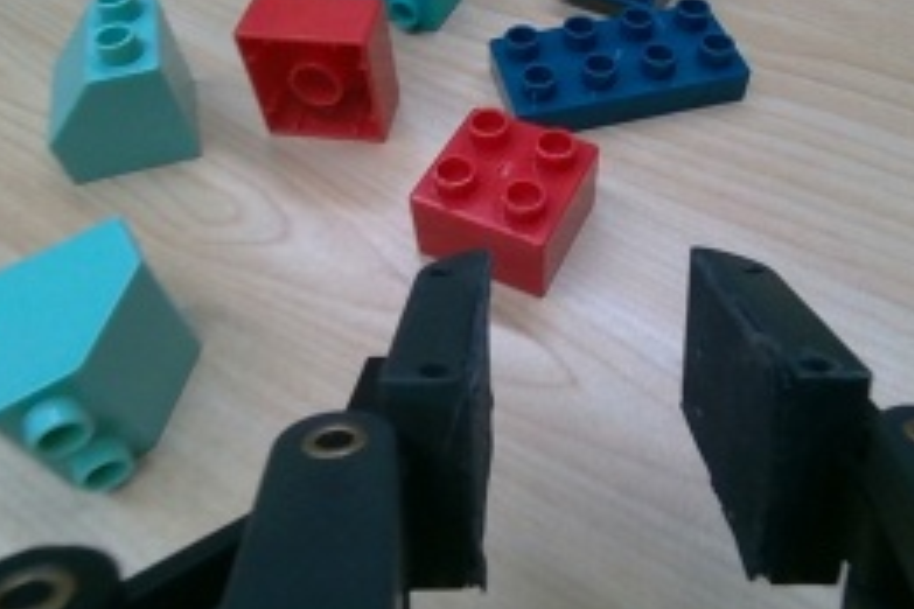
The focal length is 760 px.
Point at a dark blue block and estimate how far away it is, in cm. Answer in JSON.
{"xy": [593, 71], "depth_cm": 19.1}
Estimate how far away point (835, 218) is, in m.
0.181
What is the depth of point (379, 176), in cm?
18.9
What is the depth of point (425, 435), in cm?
7.2
